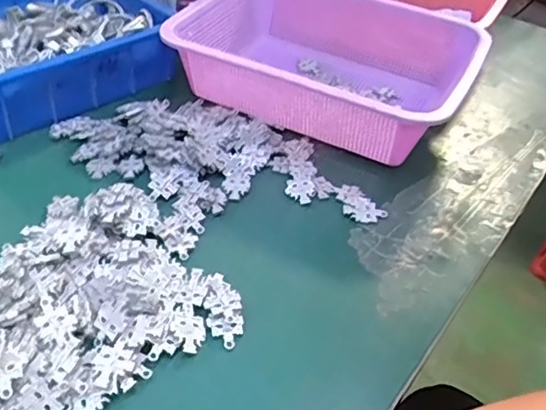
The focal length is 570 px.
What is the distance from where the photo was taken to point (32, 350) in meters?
0.348

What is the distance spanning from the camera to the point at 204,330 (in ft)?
1.292

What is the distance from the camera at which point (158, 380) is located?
1.193ft

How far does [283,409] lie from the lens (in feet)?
1.214

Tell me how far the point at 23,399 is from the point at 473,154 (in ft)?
1.555

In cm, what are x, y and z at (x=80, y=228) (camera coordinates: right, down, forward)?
(-14.7, 1.8, 42.7)

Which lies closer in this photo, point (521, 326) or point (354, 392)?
point (354, 392)

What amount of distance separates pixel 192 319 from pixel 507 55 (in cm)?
60.5

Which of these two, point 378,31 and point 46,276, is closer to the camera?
point 46,276

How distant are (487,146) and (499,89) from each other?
13.7 cm

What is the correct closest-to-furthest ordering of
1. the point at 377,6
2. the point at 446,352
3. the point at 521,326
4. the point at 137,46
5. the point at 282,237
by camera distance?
the point at 282,237 → the point at 137,46 → the point at 377,6 → the point at 446,352 → the point at 521,326

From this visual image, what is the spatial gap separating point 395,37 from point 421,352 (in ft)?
1.431

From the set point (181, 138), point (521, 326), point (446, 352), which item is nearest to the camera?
point (181, 138)

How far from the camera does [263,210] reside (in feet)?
1.659

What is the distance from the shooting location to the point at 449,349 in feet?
3.964

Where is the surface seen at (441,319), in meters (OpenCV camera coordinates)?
(0.124, 0.085, 0.425)

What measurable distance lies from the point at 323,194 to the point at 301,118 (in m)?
0.087

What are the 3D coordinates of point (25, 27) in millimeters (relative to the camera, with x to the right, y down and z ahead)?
(-241, -173, 544)

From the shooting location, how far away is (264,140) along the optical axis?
552mm

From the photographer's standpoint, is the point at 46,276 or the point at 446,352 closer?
the point at 46,276

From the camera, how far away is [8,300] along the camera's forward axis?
1.194 feet

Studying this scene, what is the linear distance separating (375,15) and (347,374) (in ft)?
1.501

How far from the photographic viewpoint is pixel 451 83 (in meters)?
0.628
